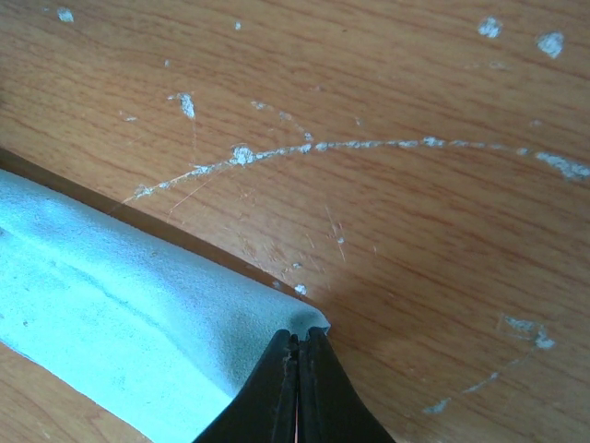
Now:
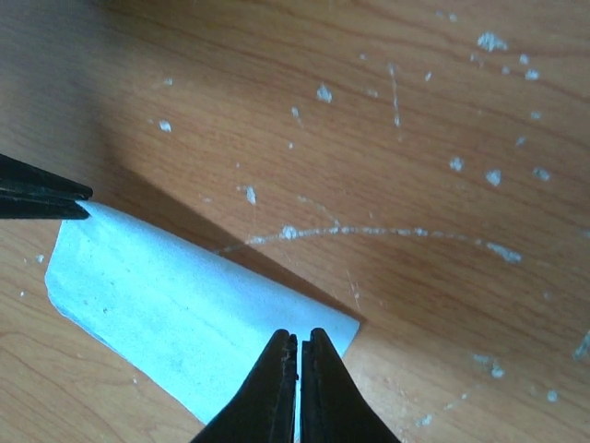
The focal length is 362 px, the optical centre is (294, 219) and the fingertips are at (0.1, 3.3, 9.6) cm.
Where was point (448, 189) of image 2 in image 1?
[476, 71]
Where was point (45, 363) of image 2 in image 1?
out of view
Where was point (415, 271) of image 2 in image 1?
[425, 202]
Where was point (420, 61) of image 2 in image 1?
out of view
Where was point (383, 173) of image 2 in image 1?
[374, 55]
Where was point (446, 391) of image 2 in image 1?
[469, 369]
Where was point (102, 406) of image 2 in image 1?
[35, 390]
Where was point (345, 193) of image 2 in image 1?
[319, 91]
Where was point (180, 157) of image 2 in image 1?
[89, 59]
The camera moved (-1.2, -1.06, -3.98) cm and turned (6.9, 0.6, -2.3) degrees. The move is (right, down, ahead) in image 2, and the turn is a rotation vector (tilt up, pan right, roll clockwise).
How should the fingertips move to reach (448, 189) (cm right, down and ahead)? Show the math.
Same point in image 1: (476, 71)
Lens distortion: small
Without the rotation = (476, 71) rotated by (-6.9, -0.6, 2.3) degrees = (469, 127)
Disparity in y = 127 − 189 = -62 px
Pixels from centre = 127 − 219 = -92 px
Depth = (focal length × move down − pixels from centre × move ahead) ÷ disparity = (362 × (-1.06) − (-92) × (-3.98)) ÷ (-62) = (-383.72 − 366.16) ÷ (-62) = -749.88 ÷ (-62) = 12.1 cm
Right of the camera = (x − centre x) × depth ÷ focal length = (448 − 294) × 12.1 ÷ 362 = 5.1 cm
Down from the camera = (y − centre y) × depth ÷ focal length = (189 − 219) × 12.1 ÷ 362 = -1.0 cm
From the fingertips = (right, down, depth) − fingertips = (5.1, -1.0, 12.1) − (0.1, 3.3, 9.6) = (5.0, -4.3, 2.5) cm
If I closed now, would that point be between the fingertips? no
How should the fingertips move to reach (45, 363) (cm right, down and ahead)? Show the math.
Same point in image 1: out of view, so can't triangulate
Estimated depth ≈ 17.0 cm
Right of the camera ≈ -11.9 cm
Down from the camera ≈ 6.8 cm
From the fingertips = (right, down, depth) − fingertips = (-11.9, 6.8, 17.0) − (0.1, 3.3, 9.6) = (-12.0, 3.5, 7.4) cm
If I closed now, would that point be between the fingertips? no
